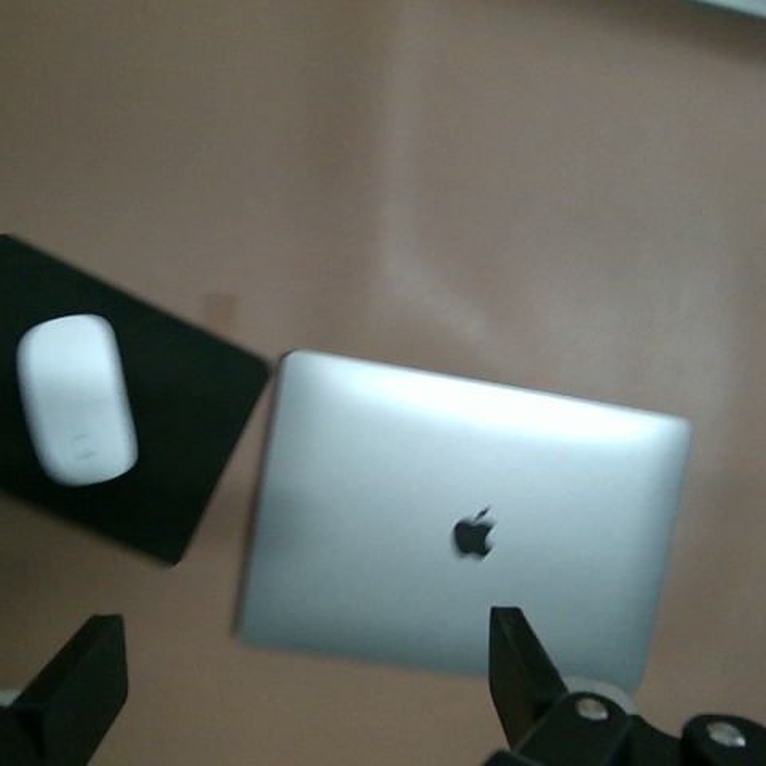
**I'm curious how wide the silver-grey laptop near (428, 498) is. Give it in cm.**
about 21.0 centimeters

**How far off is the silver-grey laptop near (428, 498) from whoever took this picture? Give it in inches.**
about 17.3 inches

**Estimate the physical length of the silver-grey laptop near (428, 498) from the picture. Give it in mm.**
about 303 millimeters

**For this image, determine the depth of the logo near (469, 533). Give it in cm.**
about 44.4 centimeters

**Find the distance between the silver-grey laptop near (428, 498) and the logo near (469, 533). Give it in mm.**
about 40 millimeters

